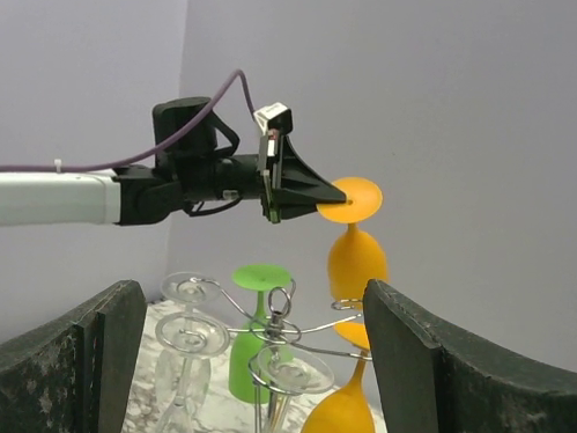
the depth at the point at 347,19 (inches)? Its depth is about 32.4 in.
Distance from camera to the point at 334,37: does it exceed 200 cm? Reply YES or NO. NO
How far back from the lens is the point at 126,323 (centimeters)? That's 12.6 cm.
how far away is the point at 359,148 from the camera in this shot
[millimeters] It's about 845 mm away.
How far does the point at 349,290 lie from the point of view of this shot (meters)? 0.568 m from the camera.
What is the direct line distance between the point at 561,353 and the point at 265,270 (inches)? Straight line: 19.1 in.
